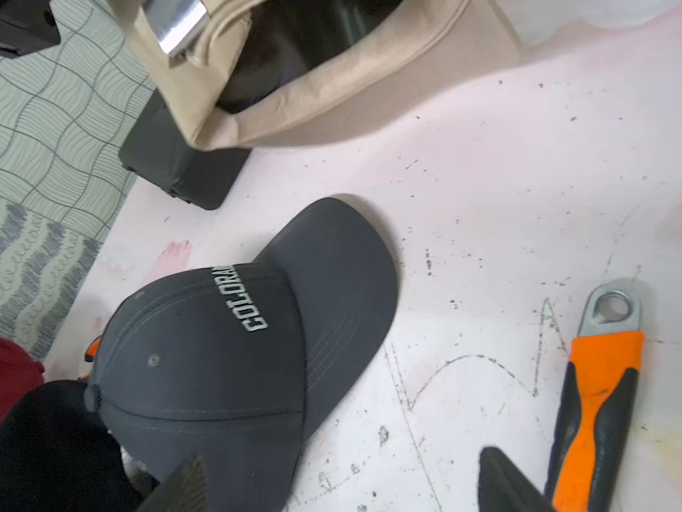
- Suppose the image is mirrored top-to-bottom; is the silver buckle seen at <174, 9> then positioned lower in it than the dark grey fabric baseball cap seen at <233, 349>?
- Yes
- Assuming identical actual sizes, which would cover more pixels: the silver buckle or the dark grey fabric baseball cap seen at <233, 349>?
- The silver buckle
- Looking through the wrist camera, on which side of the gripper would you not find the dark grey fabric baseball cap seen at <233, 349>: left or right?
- Right
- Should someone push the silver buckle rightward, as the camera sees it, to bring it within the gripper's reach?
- Yes
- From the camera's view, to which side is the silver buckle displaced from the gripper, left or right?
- Left
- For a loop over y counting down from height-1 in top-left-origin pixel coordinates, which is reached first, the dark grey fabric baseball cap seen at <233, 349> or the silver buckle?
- The dark grey fabric baseball cap
